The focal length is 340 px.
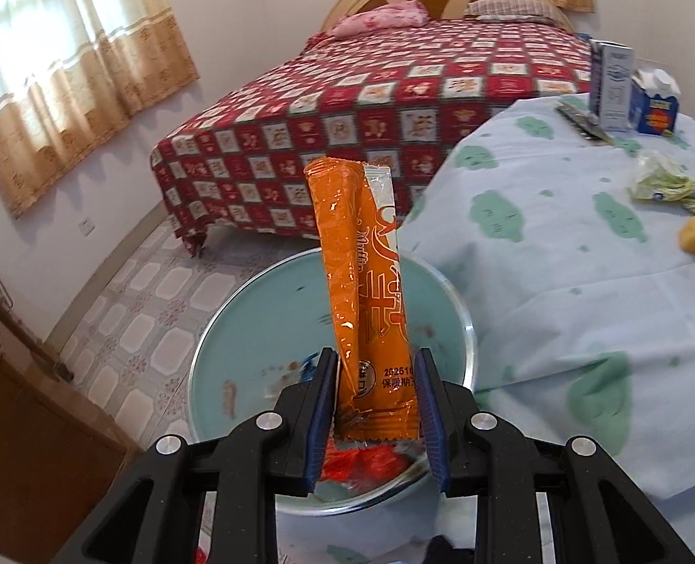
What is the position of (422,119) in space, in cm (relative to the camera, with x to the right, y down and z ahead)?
(15.4, -34.3, 64.0)

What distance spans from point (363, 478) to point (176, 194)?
1.276m

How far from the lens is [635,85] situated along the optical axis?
0.922 ft

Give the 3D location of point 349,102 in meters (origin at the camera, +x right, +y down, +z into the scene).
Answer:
(-0.001, -0.402, 0.681)

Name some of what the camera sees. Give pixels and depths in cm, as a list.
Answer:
- bin (244, 332): 30.5 cm

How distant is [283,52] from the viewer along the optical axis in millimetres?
2483

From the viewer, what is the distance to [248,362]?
1.038ft

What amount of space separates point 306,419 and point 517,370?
16.9 centimetres

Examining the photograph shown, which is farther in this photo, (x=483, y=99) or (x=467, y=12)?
(x=467, y=12)

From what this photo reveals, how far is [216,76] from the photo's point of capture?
81.73 inches

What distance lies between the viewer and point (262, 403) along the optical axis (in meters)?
0.327

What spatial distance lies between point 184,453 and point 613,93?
1.747 ft

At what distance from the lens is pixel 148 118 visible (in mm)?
1706

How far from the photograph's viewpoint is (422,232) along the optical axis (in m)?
0.339

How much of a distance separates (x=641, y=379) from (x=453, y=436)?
0.152m

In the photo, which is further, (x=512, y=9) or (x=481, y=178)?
(x=512, y=9)

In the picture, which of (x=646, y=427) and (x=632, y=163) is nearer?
(x=646, y=427)

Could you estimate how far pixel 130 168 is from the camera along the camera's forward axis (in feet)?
5.566
